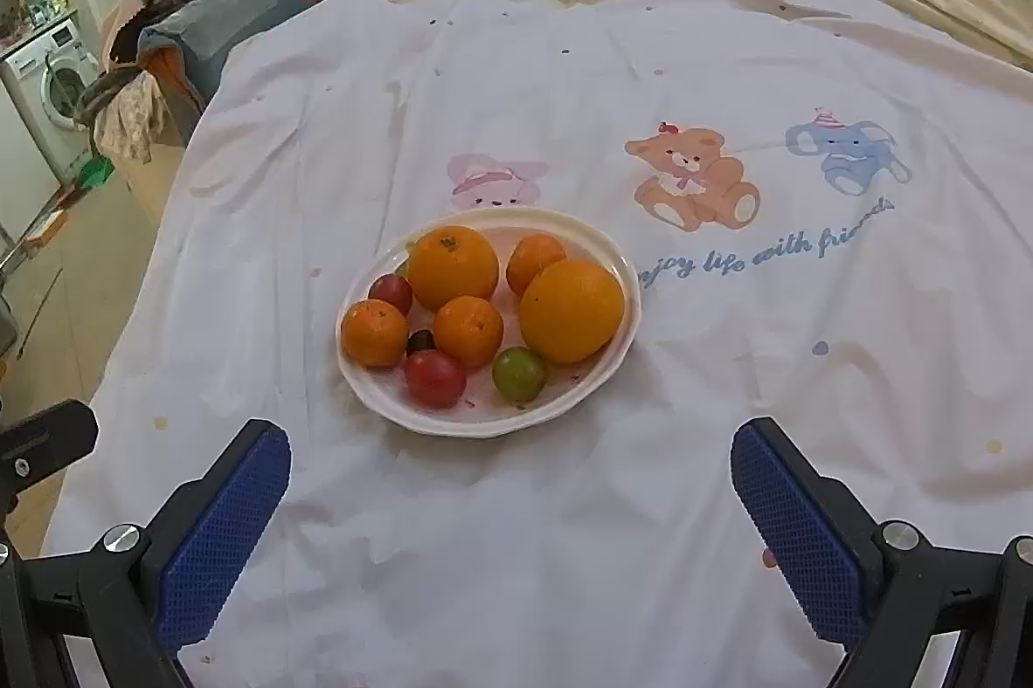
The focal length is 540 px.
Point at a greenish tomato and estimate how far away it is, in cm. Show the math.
Position in the image: (516, 372)
Edges: (500, 394), (537, 356)
Apparent size = √((537 − 500)² + (394 − 356)²) = 53 px
Actual size ≈ 3.1 cm
Depth = focal length × actual size ÷ apparent size = 540 × 3.1 ÷ 53 = 31.6 cm
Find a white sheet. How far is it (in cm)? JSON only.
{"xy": [793, 353], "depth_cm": 29.2}
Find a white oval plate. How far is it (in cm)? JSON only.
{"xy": [391, 409], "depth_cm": 29.7}
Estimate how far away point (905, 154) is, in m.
0.386
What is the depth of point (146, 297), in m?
0.400
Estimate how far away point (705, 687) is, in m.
0.161
